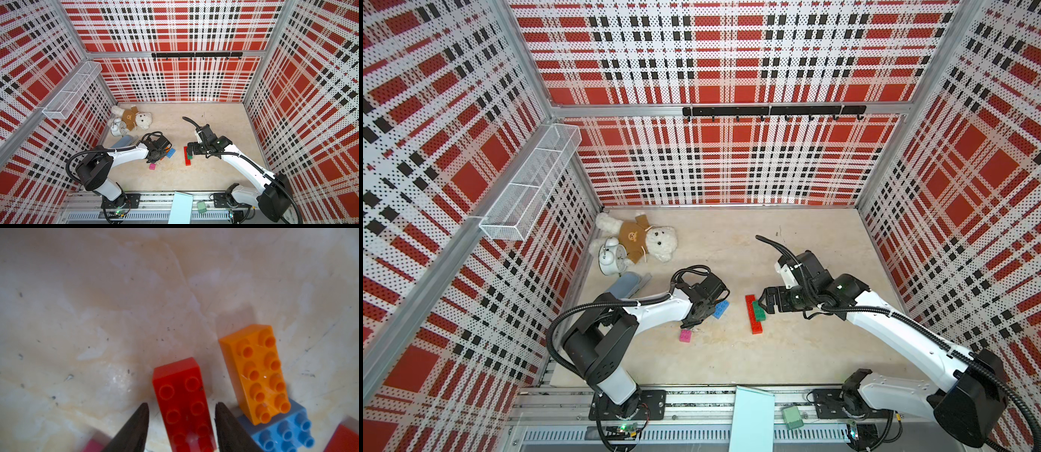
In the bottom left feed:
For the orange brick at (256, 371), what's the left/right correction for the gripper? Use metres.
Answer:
right by 0.051 m
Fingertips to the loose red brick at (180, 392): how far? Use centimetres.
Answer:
2.5 cm
